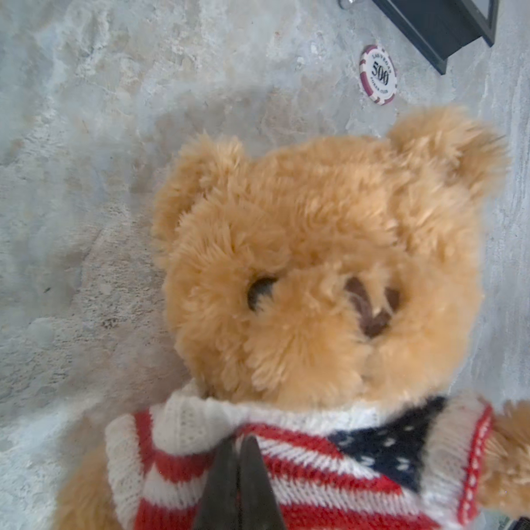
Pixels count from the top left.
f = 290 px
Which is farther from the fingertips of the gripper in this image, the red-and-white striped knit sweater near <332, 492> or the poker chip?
poker chip
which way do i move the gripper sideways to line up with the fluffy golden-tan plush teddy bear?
right
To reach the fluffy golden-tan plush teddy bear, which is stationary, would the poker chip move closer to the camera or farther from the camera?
closer
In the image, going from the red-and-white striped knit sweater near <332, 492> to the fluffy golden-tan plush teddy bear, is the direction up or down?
up
